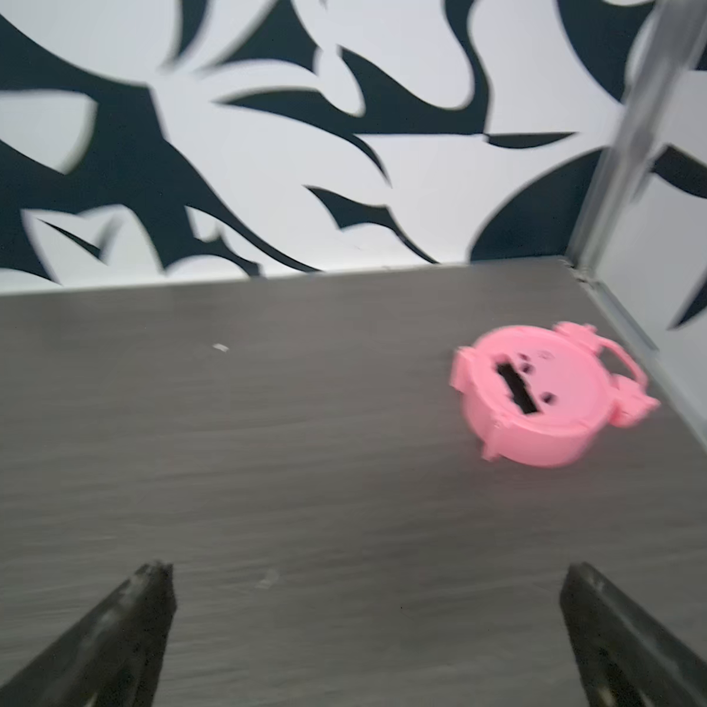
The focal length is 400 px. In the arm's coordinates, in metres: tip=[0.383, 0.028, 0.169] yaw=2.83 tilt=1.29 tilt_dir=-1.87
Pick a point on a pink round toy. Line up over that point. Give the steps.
Pink round toy: at (538, 399)
Going straight down, the gripper lands at: (402, 705)
Error right in the image: about 0.103 m
Error up in the image: about 0.154 m
Image right, in the arm's axes = (cos(yaw), sin(yaw)) = (cos(2.83), sin(2.83)) = (-0.952, 0.307)
Image up, in the arm's axes = (-sin(yaw), cos(yaw)) = (-0.307, -0.952)
Move = error right * image right + error up * image up = 0.103 * (-0.952, 0.307) + 0.154 * (-0.307, -0.952) = (-0.145, -0.115) m
Target = tip + move = (0.383, 0.028) + (-0.145, -0.115) = (0.238, -0.087) m
Length of the move = sqrt((-0.145)^2 + (-0.115)^2) = 0.185 m
Already lined up (within 0.02 m)? 0.185 >= 0.02, so no
